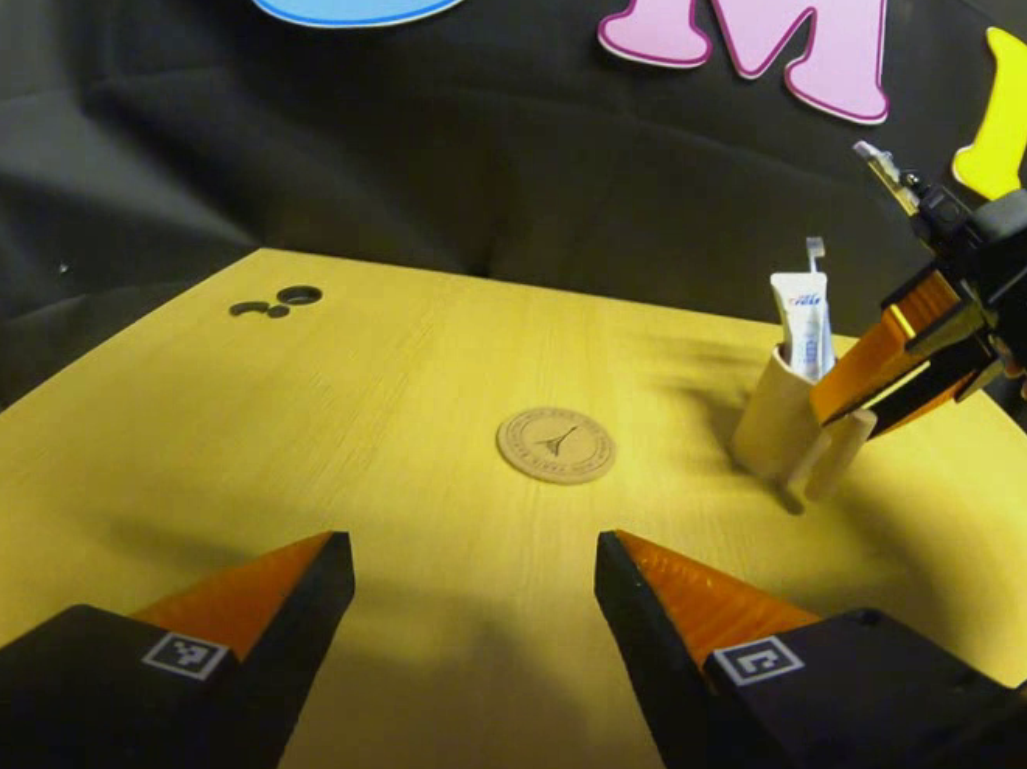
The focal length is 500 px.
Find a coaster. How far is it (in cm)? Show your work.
Position in the image: (555, 443)
Edge pixels: (495, 437), (615, 454)
Size in the image = √((615 − 495)² + (454 − 437)²) = 121 px
Physical size ≈ 8.8 cm
Distance from the camera = focal length × physical size ÷ size in the image = 500 × 8.8 ÷ 121 = 36.4 cm
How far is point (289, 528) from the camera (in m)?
0.247
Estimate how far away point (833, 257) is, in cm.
50.9
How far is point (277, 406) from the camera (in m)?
0.348
